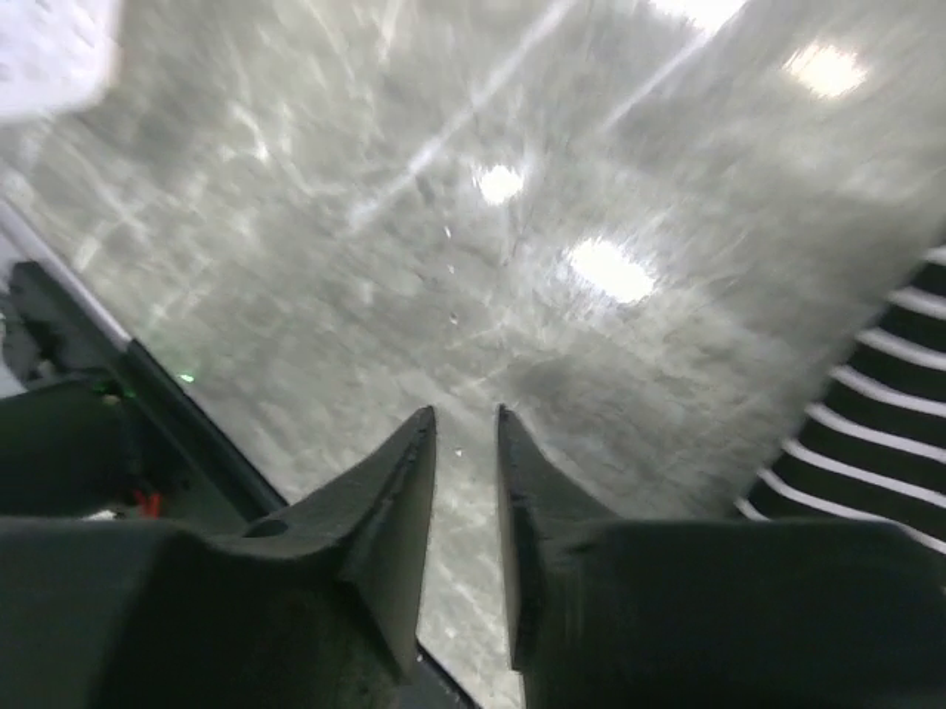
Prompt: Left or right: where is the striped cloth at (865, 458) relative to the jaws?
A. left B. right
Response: B

